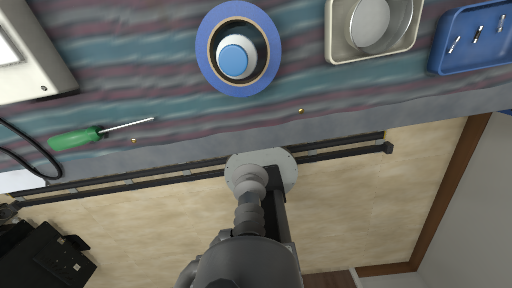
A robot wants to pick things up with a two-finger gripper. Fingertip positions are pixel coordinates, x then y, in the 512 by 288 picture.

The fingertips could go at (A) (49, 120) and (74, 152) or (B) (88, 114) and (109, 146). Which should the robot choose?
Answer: B

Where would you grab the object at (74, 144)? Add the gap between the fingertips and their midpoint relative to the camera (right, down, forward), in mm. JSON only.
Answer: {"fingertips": [[81, 114], [110, 148]], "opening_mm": 68, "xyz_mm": [-272, -20, 309]}

